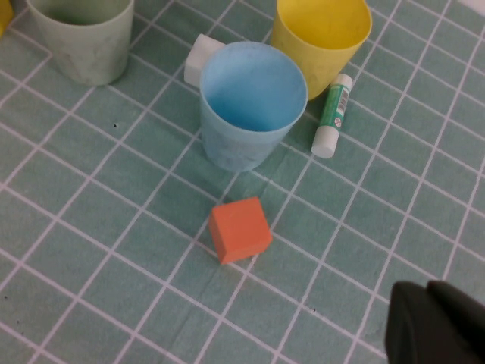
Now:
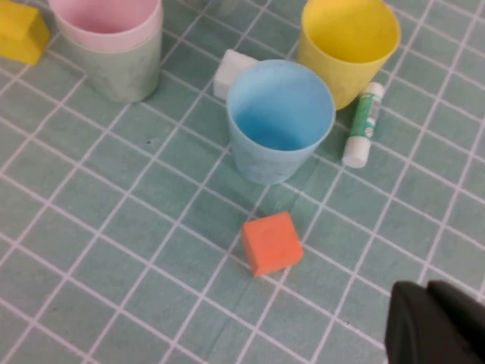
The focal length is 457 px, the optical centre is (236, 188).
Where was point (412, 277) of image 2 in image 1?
[377, 266]
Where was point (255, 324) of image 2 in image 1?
[220, 312]
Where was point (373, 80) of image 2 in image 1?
[342, 72]
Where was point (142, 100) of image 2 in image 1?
[109, 83]
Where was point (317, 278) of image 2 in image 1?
[284, 266]
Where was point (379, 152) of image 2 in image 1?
[347, 143]
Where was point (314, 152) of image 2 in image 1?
[284, 140]
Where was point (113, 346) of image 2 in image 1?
[71, 335]
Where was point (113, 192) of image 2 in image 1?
[74, 176]
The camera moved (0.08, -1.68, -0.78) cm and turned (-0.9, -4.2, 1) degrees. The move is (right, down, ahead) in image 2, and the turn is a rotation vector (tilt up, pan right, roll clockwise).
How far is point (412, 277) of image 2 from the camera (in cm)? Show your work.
Same point in image 1: (377, 266)
Lens distortion: small
Corrected for the turn = (377, 266) rotated by (0.9, 4.2, -1) degrees = (416, 258)
Parallax in y = 258 - 277 = -19 px
Pixels from centre = 258 - 188 = 70 px
Depth = (focal length * move down - pixels from centre * move ahead) / parallax = (457 * (-1.68) - 70 * (-0.78)) / (-19) = (-767.76 - (-54.6)) / (-19) = -713.16 / (-19) = 37.5 cm
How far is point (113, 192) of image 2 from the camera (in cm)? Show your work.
Same point in image 1: (74, 176)
Lens distortion: small
Corrected for the turn = (74, 176) rotated by (0.9, 4.2, -1) degrees = (111, 172)
Parallax in y = 172 - 192 = -20 px
Pixels from centre = 172 - 188 = -16 px
Depth = (focal length * move down - pixels from centre * move ahead) / parallax = (457 * (-1.68) - (-16) * (-0.78)) / (-20) = (-767.76 - 12.48) / (-20) = -780.24 / (-20) = 39.0 cm
